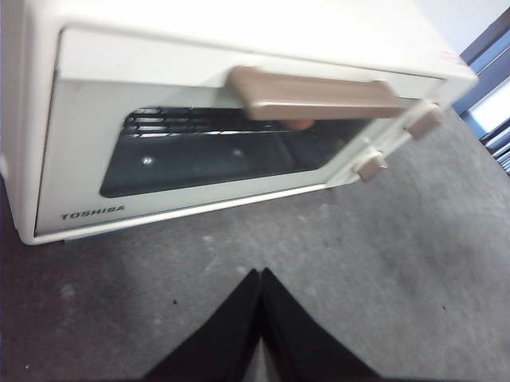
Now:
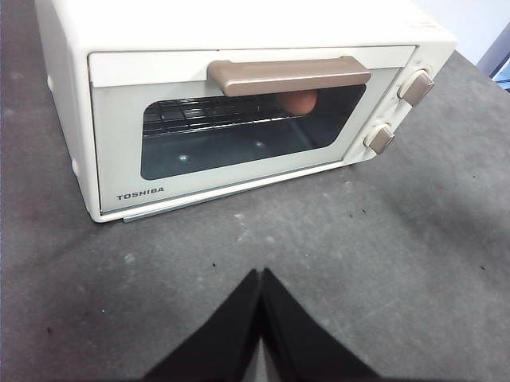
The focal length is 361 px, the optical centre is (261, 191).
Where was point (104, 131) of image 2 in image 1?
[61, 138]
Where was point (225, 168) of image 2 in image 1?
[205, 186]
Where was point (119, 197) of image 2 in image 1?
[64, 217]
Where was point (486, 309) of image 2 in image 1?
[447, 355]
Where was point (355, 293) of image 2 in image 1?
hidden
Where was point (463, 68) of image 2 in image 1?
hidden
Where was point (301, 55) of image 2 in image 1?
[335, 73]
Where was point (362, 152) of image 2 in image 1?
[346, 176]
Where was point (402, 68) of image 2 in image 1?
[419, 100]
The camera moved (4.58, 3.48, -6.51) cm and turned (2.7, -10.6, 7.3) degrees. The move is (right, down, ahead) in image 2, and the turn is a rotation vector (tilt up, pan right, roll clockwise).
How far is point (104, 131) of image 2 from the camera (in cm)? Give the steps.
Same point in image 1: (61, 138)
Lens distortion: small
Without the rotation = (61, 138) rotated by (-2.7, 10.6, -7.3) degrees = (138, 178)
Parallax in y = 178 − 131 = 47 px
Pixels from centre = 178 − 191 = -13 px
Depth = (focal length × move down − pixels from centre × move ahead) ÷ parallax = (361 × 3.48 − (-13) × (-6.51)) ÷ 47 = (1256.28 − 84.63) ÷ 47 = 1171.65 ÷ 47 = 24.9 cm
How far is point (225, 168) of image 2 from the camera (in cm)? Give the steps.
Same point in image 1: (205, 186)
Lens distortion: small
Without the rotation = (205, 186) rotated by (-2.7, 10.6, -7.3) degrees = (273, 206)
Parallax in x = 273 − 225 = 48 px
Pixels from centre = 273 − 261 = 12 px
Depth = (focal length × move right − pixels from centre × move ahead) ÷ parallax = (361 × 4.58 − 12 × (-6.51)) ÷ 48 = (1653.38 − (-78.12)) ÷ 48 = 1731.5 ÷ 48 = 36.1 cm
